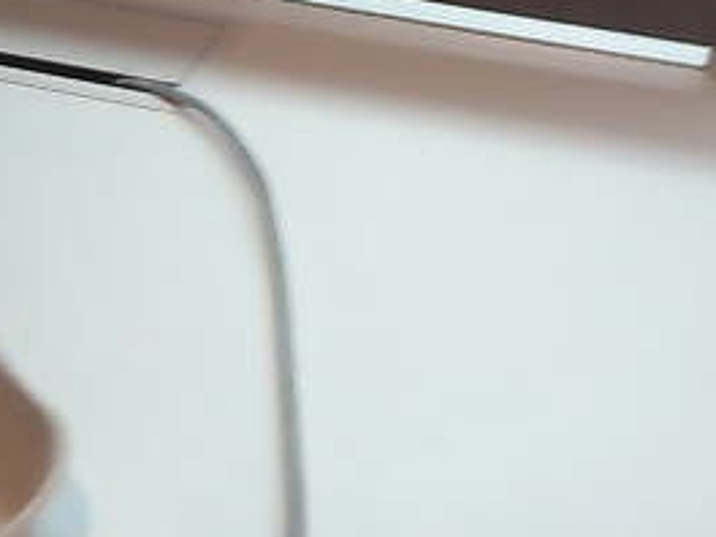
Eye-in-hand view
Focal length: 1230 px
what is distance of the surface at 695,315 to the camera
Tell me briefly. It's 58.5 centimeters away.
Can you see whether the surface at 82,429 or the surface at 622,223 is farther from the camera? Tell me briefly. The surface at 622,223.
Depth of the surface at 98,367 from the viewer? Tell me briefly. 55.5 centimeters, roughly.
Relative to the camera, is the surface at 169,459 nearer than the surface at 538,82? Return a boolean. True
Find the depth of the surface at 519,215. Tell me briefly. 64.3 centimeters.
